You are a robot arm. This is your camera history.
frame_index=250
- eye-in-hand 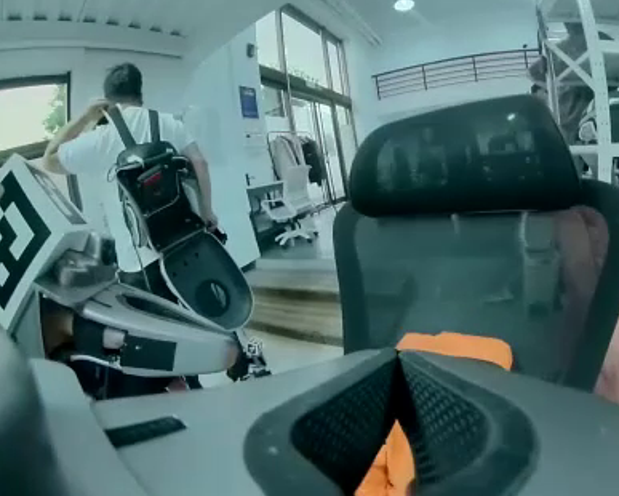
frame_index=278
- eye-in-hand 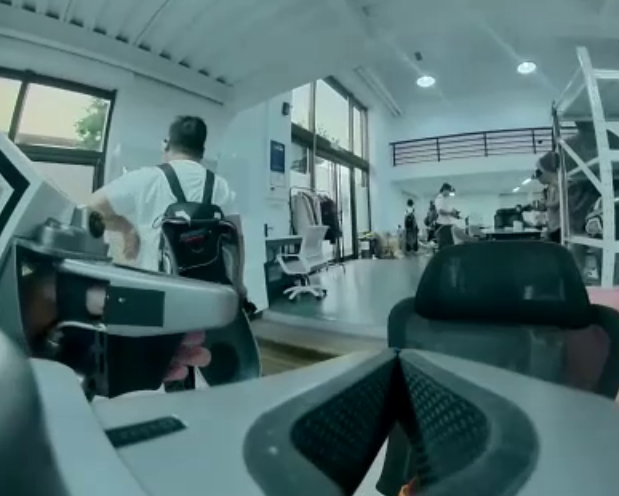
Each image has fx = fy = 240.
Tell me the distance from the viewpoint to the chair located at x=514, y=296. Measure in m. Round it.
0.3 m
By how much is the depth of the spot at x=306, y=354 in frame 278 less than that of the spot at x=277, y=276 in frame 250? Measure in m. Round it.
0.4 m
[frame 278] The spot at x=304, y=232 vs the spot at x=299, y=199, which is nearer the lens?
the spot at x=304, y=232
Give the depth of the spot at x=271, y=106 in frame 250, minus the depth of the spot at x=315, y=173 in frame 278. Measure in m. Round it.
-0.8 m
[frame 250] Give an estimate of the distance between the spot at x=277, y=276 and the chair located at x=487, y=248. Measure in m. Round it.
2.2 m
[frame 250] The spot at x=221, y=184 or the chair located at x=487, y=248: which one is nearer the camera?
the chair located at x=487, y=248
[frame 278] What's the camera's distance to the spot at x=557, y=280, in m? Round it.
0.3 m
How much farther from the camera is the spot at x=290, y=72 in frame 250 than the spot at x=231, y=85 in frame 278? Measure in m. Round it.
1.2 m
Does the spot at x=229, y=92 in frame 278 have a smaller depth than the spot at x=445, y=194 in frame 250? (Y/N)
N
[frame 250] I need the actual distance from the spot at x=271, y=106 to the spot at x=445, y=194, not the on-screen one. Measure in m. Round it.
4.1 m
